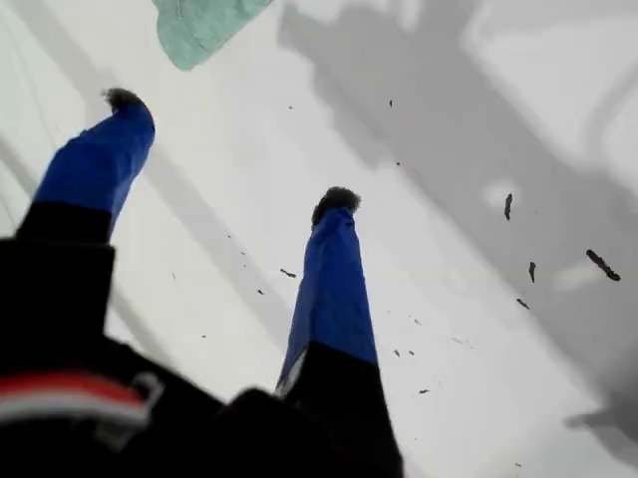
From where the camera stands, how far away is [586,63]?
14.6cm

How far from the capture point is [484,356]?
0.23 metres

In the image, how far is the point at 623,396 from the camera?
0.20 m

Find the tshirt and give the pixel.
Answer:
(203, 25)

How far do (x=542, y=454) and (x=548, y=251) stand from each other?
0.12 metres

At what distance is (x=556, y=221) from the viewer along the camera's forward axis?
0.580ft

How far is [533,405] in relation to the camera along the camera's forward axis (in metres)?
0.23

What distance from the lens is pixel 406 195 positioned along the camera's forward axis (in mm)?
207

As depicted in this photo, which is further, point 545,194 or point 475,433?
point 475,433

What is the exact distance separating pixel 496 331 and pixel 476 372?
0.03 metres

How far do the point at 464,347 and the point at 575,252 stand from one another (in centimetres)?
7.4

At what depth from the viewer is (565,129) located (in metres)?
0.16

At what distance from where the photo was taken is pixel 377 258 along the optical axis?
9.14 inches

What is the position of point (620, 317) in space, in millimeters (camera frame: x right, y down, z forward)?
(113, 29, 183)

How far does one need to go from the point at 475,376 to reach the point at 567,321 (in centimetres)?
5.8

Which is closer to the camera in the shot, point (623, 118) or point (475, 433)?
point (623, 118)

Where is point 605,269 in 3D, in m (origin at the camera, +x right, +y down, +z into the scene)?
(0.104, 0.010, 0.177)
